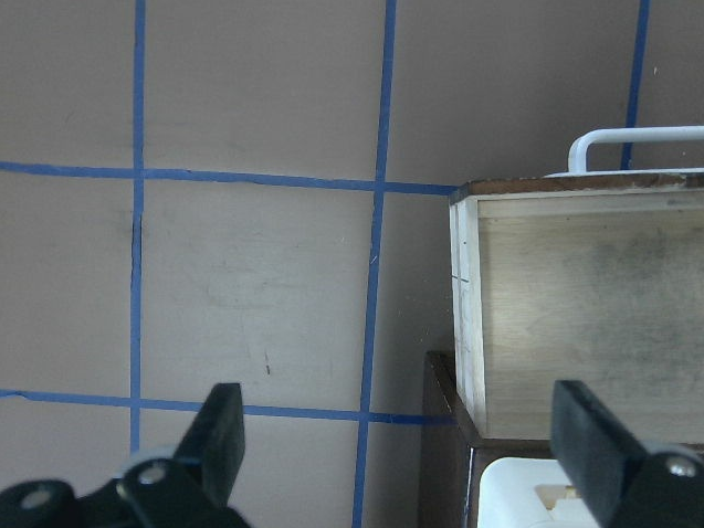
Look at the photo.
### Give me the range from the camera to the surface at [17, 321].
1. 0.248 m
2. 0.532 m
2

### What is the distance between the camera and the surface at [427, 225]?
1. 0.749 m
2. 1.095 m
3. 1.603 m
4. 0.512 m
4

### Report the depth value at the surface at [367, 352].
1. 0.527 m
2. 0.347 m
1

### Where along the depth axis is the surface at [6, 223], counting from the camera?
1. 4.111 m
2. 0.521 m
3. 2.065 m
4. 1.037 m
2

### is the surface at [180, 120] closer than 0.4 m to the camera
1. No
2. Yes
1

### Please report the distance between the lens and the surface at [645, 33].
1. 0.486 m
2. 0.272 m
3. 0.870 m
1

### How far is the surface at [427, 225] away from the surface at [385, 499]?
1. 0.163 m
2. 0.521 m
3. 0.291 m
3

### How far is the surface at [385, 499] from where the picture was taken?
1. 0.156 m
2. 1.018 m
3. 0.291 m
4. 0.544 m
4

